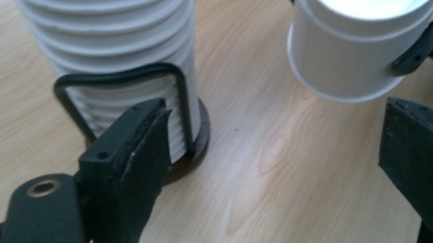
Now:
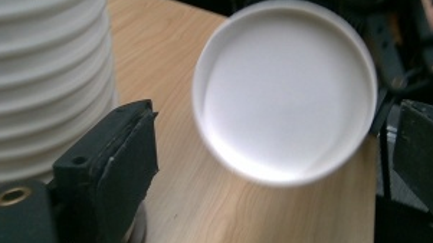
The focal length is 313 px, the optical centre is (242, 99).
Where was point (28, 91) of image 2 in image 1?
out of view
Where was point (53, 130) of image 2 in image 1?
[140, 9]
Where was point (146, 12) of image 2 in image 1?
out of view
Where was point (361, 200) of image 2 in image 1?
hidden
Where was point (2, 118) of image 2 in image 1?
out of view
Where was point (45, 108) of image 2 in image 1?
out of view
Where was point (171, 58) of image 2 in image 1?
out of view
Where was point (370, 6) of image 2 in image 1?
out of view
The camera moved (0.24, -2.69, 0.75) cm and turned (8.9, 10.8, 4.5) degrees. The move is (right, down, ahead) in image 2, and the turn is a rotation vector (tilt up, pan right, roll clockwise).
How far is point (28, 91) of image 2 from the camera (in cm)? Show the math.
Match in image 1: out of view, so can't triangulate
Depth: about 11.2 cm
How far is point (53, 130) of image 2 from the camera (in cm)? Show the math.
Match in image 1: (140, 9)
Lens distortion: small
With the camera's turn undone = (140, 9) rotated by (-8.9, -10.8, -4.5) degrees = (69, 66)
Disparity in y = 66 - 130 = -64 px
Pixels from centre = 66 - 99 = -33 px
Depth = (focal length * move down - pixels from centre * move ahead) / disparity = (313 * (-2.69) - (-33) * 0.75) / (-64) = (-841.97 - (-24.75)) / (-64) = -817.22 / (-64) = 12.8 cm
